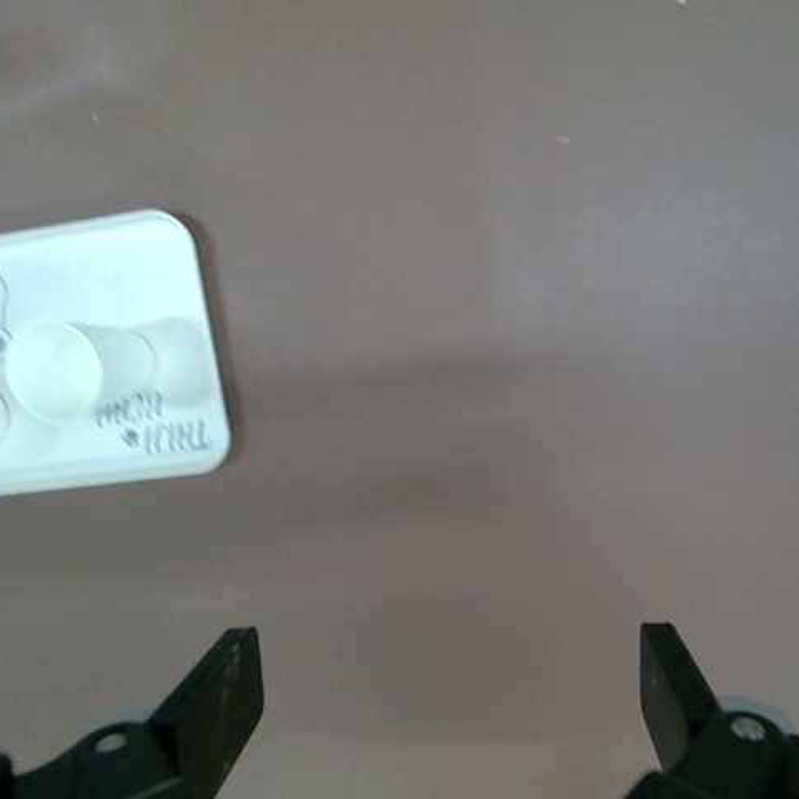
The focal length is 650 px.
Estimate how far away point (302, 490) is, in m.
0.55
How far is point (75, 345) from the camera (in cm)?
48.2
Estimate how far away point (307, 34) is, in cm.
49.6
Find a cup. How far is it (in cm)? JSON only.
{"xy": [65, 370], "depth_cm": 48.8}
